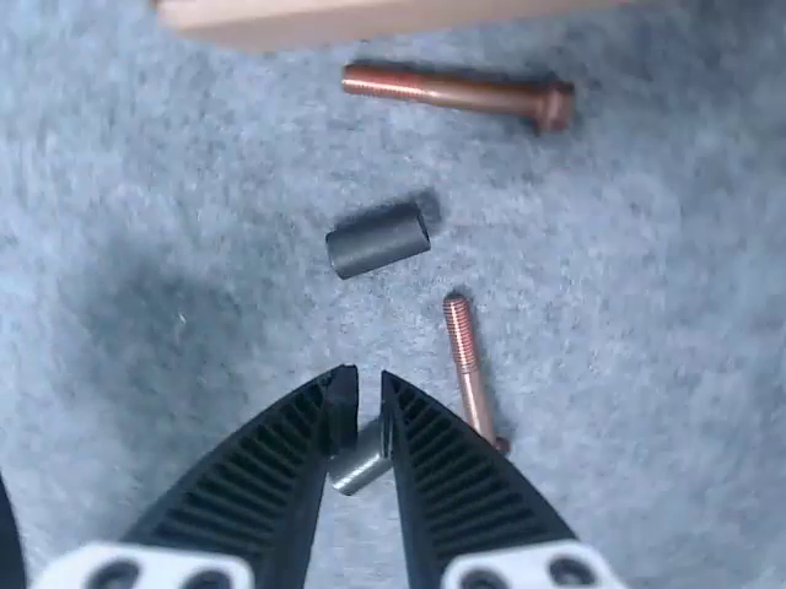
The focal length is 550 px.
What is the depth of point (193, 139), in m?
0.197
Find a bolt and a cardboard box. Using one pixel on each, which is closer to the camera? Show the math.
Bolt: pixel (544, 103), depth: about 17.4 cm
Cardboard box: pixel (249, 25), depth: about 13.7 cm
Compare the depths: 13.7 < 17.4
Answer: cardboard box
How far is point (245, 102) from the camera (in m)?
0.192
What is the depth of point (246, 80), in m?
0.190
